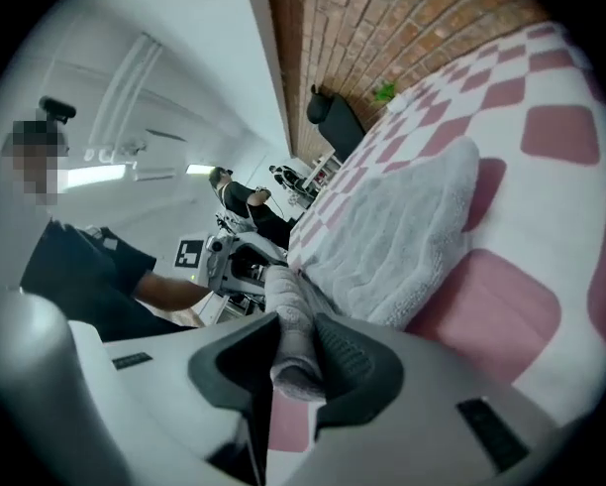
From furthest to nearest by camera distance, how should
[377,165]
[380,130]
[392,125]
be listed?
[380,130], [392,125], [377,165]

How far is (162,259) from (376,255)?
4452mm

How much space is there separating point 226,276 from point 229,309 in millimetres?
3526

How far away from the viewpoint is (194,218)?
364.2 cm

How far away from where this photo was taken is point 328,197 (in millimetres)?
452

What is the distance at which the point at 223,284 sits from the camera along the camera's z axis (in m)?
0.22

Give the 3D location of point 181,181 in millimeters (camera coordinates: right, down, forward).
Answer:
(-2770, -1415, 2711)

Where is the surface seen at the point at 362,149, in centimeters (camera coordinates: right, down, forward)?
(20.2, -31.4, 43.6)

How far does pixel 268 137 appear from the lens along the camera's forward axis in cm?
279.0

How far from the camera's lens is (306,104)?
3.363ft

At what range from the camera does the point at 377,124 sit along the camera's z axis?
0.46m

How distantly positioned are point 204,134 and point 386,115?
3525 millimetres

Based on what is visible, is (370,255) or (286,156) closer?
(370,255)

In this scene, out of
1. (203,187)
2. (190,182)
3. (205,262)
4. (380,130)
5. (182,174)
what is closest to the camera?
(205,262)

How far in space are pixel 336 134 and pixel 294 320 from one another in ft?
3.94

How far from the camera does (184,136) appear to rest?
1.92 metres

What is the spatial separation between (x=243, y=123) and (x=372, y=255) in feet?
13.53

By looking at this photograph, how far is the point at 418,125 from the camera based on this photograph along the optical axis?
196 mm

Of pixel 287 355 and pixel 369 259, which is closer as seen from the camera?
pixel 287 355

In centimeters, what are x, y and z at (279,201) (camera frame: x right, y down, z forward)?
(-69.4, -123.0, 434.8)

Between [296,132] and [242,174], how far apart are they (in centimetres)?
284.3

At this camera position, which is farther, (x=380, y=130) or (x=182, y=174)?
(x=182, y=174)

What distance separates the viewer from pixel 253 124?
2373 mm
